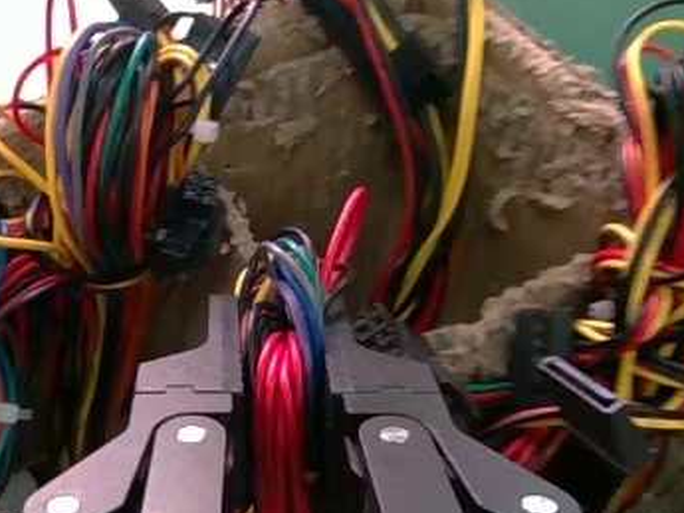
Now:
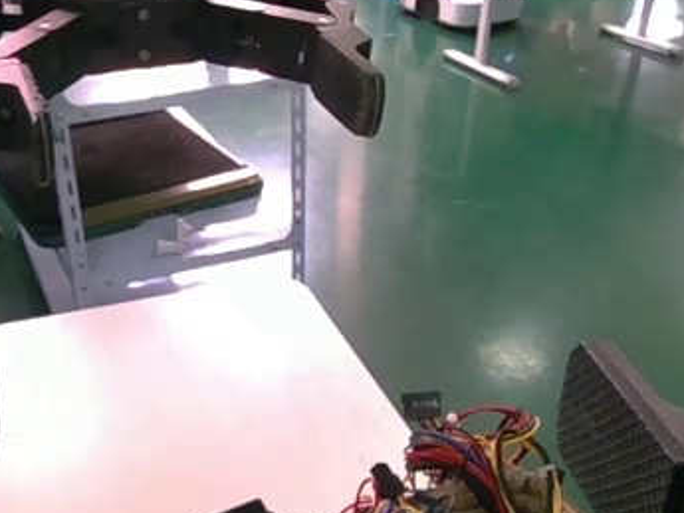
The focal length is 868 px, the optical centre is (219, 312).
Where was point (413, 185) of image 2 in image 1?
out of view
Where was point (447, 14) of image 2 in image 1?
out of view
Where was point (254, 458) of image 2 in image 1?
hidden
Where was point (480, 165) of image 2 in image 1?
out of view
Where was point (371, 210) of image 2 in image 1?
out of view
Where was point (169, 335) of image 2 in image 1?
out of view
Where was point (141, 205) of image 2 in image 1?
out of view
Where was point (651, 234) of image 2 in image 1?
out of view
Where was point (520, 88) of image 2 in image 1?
out of view
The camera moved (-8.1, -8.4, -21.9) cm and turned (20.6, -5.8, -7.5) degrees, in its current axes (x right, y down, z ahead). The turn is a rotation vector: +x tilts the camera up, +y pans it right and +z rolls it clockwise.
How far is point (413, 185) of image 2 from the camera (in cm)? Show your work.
Match in image 1: out of view, so can't triangulate
Depth by eye: about 276.7 cm
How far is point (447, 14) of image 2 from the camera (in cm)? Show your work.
Match in image 1: out of view, so can't triangulate
Depth by eye: about 423.0 cm
